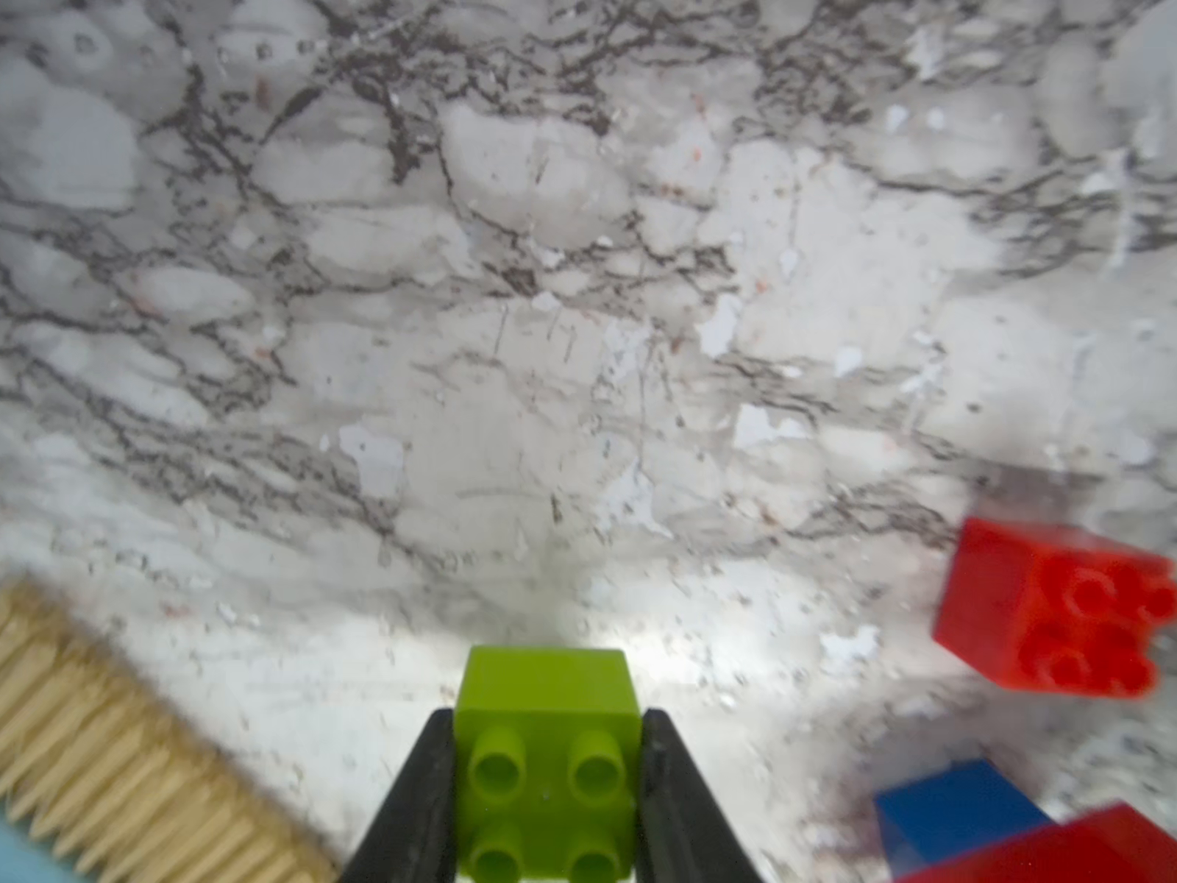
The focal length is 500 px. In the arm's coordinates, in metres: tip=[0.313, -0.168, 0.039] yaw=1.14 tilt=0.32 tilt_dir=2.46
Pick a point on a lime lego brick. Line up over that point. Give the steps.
Lime lego brick: pixel (549, 766)
Going straight down, the gripper lands at: (538, 730)
Offset right in the image ≈ 0.000 m
Offset up in the image ≈ 0.007 m (as if seen from straight overhead; perspective puts the point's pixel below the landing spot)
Image right, in the arm's axes = (cos(yaw), sin(yaw)) = (cos(1.14), sin(1.14)) = (0.418, 0.909)
Image up, in the arm's axes = (-sin(yaw), cos(yaw)) = (-0.909, 0.418)
Move = offset right · image right + offset up · image up = 0.000 · (0.418, 0.909) + 0.007 · (-0.909, 0.418) = (-0.006, 0.003) m
Target = tip + move = (0.313, -0.168) + (-0.006, 0.003) = (0.307, -0.165) m
Distance to move = √((-0.006)² + 0.003²) = 0.007 m
Lined up before moving (within 0.02 m)? 0.007 < 0.02, so yes
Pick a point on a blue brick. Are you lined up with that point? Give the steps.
Blue brick: pixel (955, 809)
Going straight down, the gripper lands at: (538, 730)
Offset right in the image ≈ 0.104 m
Offset up in the image ≈ -0.038 m
Image right, in the arm's axes = (cos(yaw), sin(yaw)) = (cos(1.14), sin(1.14)) = (0.418, 0.909)
Image up, in the arm's axes = (-sin(yaw), cos(yaw)) = (-0.909, 0.418)
Move = offset right · image right + offset up · image up = 0.104 · (0.418, 0.909) + (-0.038) · (-0.909, 0.418) = (0.078, 0.079) m
Target = tip + move = (0.313, -0.168) + (0.078, 0.079) = (0.391, -0.089) m
Distance to move = √(0.078² + 0.079²) = 0.111 m
Lined up (within 0.02 m)? 0.111 ≥ 0.02, so no
